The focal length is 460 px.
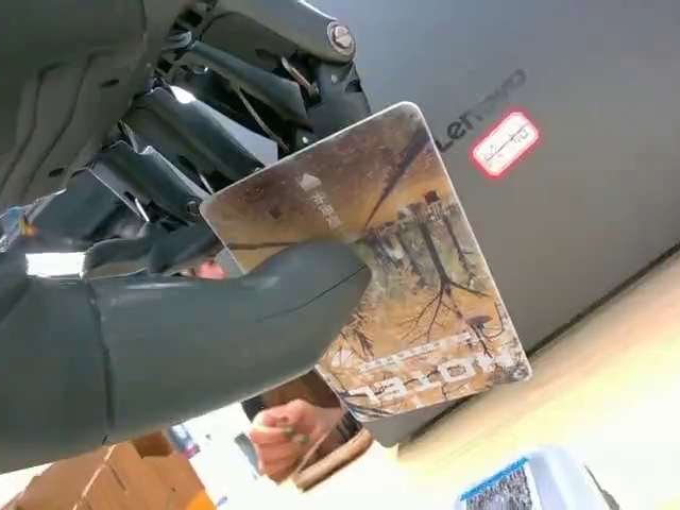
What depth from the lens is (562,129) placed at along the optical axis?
10.84 inches

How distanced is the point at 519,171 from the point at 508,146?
1.7 cm

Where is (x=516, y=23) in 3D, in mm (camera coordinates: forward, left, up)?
(270, -103, 135)

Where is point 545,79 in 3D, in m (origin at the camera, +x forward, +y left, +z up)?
(0.272, -0.121, 0.104)

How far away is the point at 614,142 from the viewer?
0.27m

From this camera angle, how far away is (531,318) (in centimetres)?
29.5

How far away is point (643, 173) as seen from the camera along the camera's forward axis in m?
0.28

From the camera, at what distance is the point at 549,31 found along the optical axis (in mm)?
268

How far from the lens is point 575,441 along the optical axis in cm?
18.1

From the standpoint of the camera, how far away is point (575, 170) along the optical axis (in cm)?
27.8

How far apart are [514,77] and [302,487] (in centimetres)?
34.5

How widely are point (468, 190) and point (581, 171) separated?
0.07 m

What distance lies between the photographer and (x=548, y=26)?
10.55 inches

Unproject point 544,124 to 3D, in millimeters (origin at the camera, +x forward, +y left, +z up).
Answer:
(276, -123, 78)

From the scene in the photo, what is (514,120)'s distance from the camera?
0.912ft
